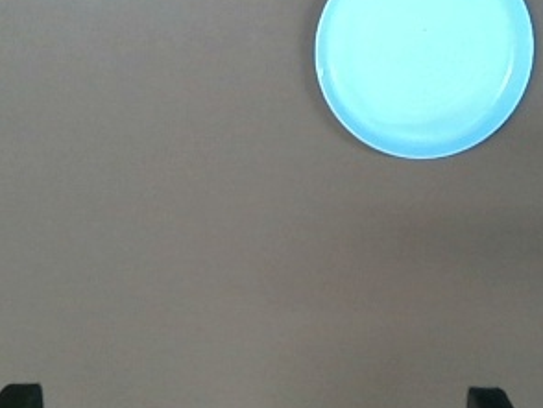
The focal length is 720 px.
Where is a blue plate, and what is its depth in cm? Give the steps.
Location: (423, 47)
Edges: (316, 48), (532, 48)
Apparent size = 532 - 316 = 216 px
Actual size ≈ 18.4 cm
Depth = focal length × actual size / apparent size = 720 × 18.4 / 216 = 61.3 cm
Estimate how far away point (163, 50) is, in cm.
63.9
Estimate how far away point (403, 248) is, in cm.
66.3
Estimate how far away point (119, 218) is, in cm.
66.9
